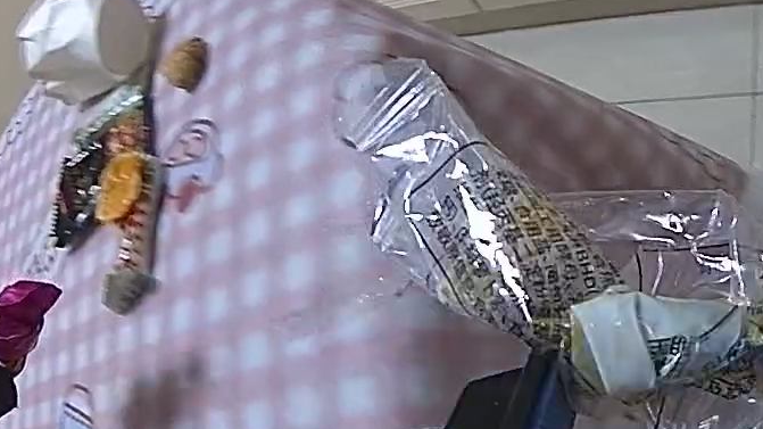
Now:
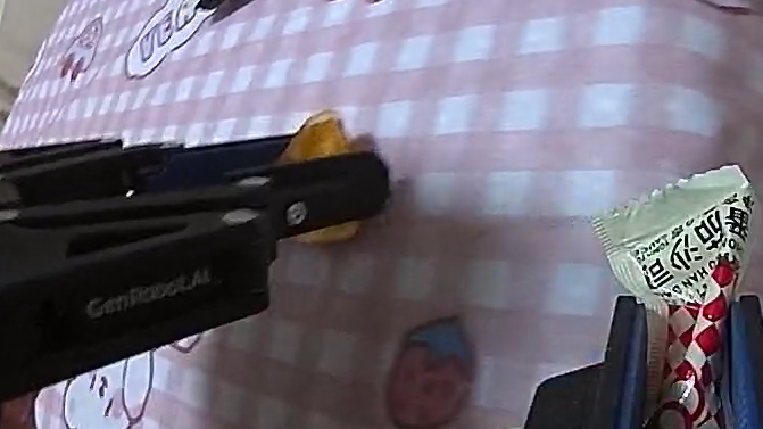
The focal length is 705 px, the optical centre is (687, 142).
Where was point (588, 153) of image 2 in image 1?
[346, 292]
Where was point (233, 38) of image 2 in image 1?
[90, 266]
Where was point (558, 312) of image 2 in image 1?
[351, 416]
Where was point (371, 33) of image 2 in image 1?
[186, 239]
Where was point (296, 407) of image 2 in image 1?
out of view
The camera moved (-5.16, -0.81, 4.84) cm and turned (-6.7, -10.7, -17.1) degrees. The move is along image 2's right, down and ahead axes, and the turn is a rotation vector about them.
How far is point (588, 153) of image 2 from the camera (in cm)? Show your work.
Match in image 1: (346, 292)
Lens distortion: too large to triangulate
Depth ≈ 17.7 cm
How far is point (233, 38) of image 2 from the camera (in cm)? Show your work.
Match in image 1: (90, 266)
Lens distortion: too large to triangulate
Depth ≈ 25.9 cm
